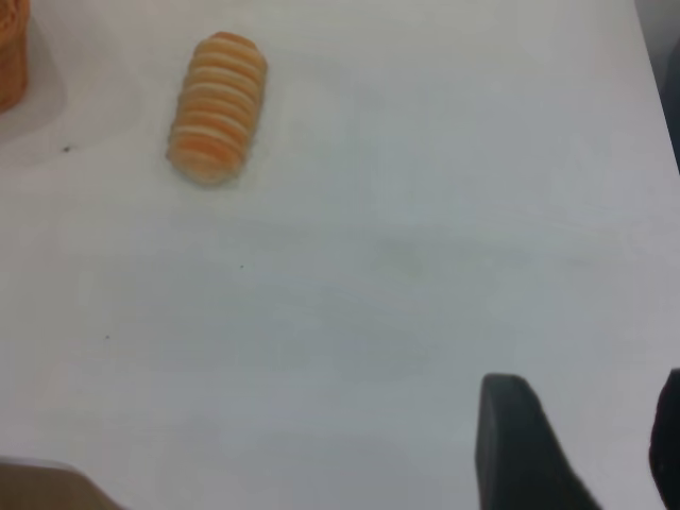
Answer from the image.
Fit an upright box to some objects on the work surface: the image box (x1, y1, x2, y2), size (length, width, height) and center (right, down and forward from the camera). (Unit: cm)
bread roll: [168, 33, 267, 185]; [13.6, 6.1, 4.1]; [-9.7, -12.0, 53.5] cm

